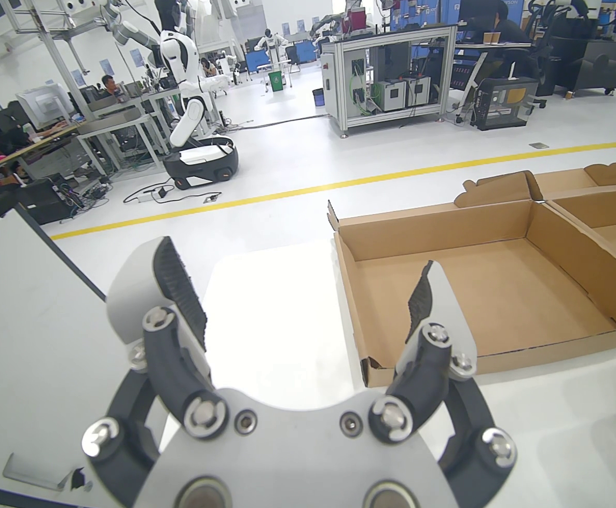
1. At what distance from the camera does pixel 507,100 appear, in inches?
92.6 inches
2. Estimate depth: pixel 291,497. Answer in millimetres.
46 millimetres
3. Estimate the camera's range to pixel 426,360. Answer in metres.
0.075 metres
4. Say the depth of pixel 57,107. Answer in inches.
108.0 inches
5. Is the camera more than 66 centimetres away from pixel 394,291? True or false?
false
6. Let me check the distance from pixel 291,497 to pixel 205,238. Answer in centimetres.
189.8 centimetres
